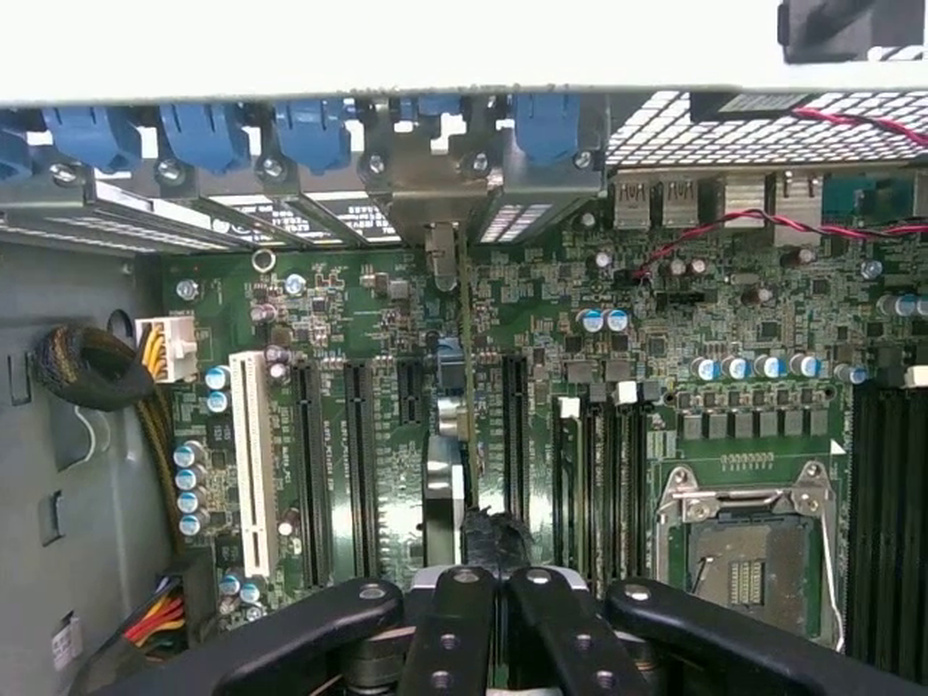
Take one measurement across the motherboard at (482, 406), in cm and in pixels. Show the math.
True size: about 27.4 cm
Edge pixels: (173, 396), (851, 419)
Size in the image = sqrt((851 - 173)^2 + (419 - 396)^2) = 678 px
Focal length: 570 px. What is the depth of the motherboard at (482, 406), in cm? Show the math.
Depth = focal length * true size / size in the image = 570 * 27.4 / 678 = 23.0 cm
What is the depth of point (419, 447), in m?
0.229
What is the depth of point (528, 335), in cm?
22.5
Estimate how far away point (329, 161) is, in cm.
10.6
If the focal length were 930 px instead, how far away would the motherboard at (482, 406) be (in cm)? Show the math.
Depth = focal length * true size / size in the image = 930 * 27.4 / 678 = 37.6 cm
